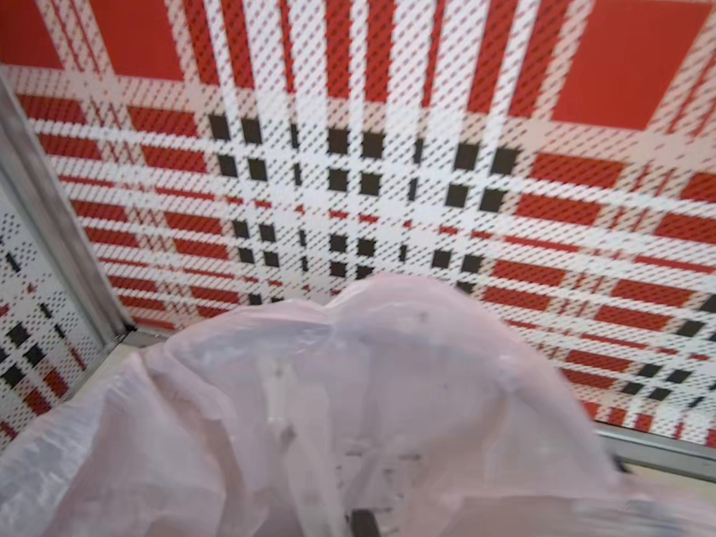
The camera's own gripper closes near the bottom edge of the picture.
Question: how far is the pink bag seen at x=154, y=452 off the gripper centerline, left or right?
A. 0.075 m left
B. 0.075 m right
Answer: A.

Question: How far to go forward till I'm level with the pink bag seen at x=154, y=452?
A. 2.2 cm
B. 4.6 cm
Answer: B.

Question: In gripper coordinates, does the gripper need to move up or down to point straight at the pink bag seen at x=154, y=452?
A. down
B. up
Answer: A.

